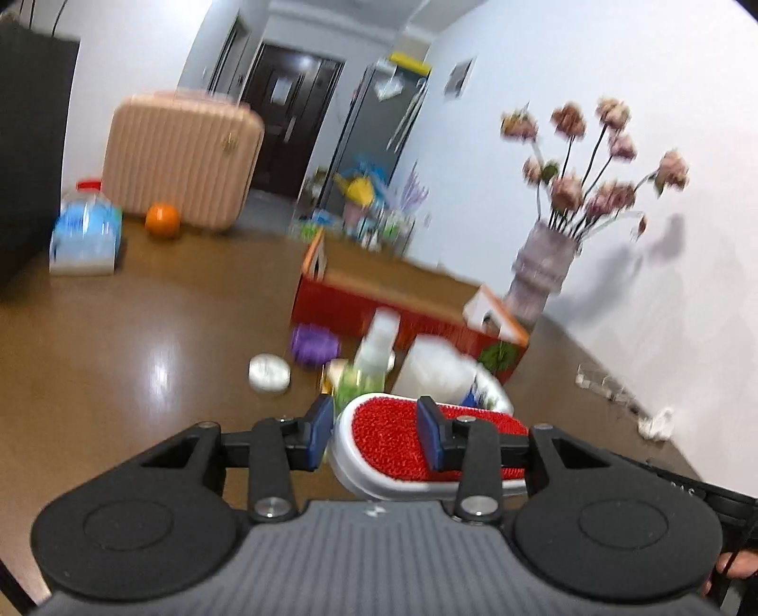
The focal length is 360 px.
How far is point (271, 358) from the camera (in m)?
0.349
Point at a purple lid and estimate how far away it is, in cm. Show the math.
Pixel: (312, 346)
Endpoints: (290, 346), (339, 346)
Size in the image = 339 − 290 = 49 px
True size ≈ 5.6 cm
Depth = focal length × true size / size in the image = 360 × 5.6 / 49 = 41.1 cm
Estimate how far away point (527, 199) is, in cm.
121.3
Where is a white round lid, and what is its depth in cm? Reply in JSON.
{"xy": [269, 373], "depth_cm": 33.0}
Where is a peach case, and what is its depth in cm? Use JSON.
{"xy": [183, 156], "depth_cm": 52.0}
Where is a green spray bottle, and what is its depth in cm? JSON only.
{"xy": [372, 360], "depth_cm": 24.6}
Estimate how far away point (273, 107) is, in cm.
398.9
